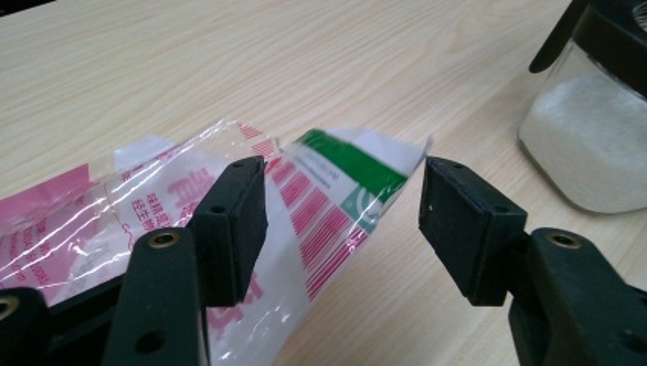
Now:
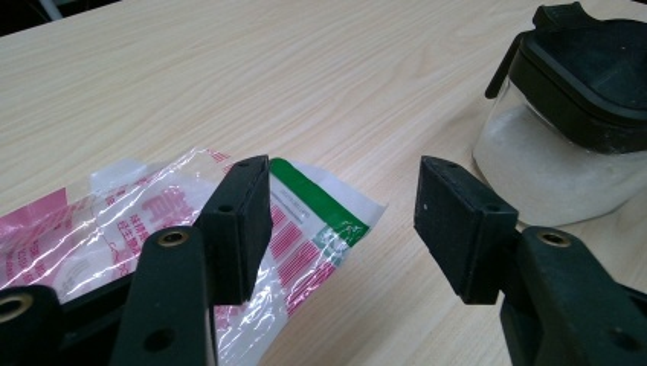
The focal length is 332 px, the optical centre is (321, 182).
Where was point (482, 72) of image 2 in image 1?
[525, 46]
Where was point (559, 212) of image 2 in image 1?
[627, 197]
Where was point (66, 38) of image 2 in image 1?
[80, 12]
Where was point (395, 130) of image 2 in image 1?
[432, 107]
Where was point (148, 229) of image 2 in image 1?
[166, 211]
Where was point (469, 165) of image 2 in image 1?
[513, 147]
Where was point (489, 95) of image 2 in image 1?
[534, 69]
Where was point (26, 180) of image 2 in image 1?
[40, 156]
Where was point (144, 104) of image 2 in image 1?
[161, 79]
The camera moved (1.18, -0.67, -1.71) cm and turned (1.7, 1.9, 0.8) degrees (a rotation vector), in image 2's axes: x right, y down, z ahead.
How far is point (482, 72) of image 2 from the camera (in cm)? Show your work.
Same point in image 1: (525, 46)
Lens distortion: small
Corrected for the turn = (525, 46) rotated by (-1.7, -1.9, -0.8) degrees = (506, 57)
Parallax in x = 506 - 482 = 24 px
Pixels from centre = 506 - 321 = 185 px
Depth = (focal length * move right - pixels from centre * move ahead) / parallax = (332 * 1.18 - 185 * (-1.71)) / 24 = (391.76 - (-316.35)) / 24 = 708.11 / 24 = 29.5 cm
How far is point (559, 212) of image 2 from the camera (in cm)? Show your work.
Same point in image 1: (627, 197)
Lens distortion: small
Corrected for the turn = (627, 197) rotated by (-1.7, -1.9, -0.8) degrees = (608, 202)
Parallax in x = 608 - 559 = 49 px
Pixels from centre = 608 - 321 = 287 px
Depth = (focal length * move right - pixels from centre * move ahead) / parallax = (332 * 1.18 - 287 * (-1.71)) / 49 = (391.76 - (-490.77)) / 49 = 882.53 / 49 = 18.0 cm
